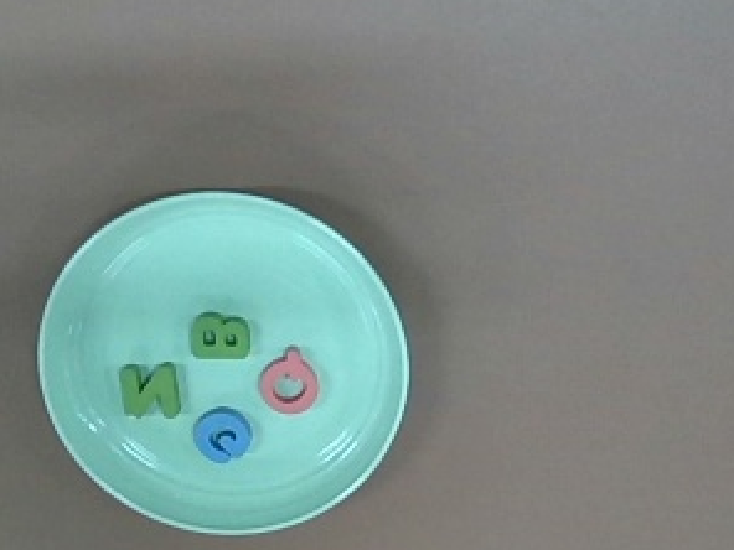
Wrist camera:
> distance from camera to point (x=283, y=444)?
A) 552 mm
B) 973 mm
A
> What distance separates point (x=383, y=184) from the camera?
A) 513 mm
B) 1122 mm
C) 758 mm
A
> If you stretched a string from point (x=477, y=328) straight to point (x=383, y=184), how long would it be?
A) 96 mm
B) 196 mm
A
